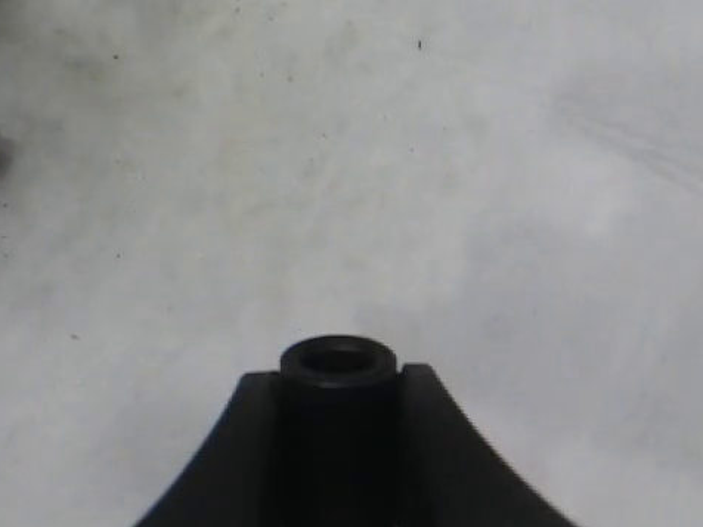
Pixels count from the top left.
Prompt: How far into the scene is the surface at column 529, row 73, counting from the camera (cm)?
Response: ~24.5 centimeters

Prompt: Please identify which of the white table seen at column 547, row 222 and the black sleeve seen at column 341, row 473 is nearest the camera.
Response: the black sleeve

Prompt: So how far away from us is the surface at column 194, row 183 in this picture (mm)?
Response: ~238 millimeters

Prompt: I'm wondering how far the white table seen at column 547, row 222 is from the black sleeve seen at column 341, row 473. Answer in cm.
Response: ~16.3 centimeters

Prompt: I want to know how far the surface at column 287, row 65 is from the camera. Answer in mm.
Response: ~239 millimeters

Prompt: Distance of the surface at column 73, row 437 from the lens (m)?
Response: ~0.237 meters

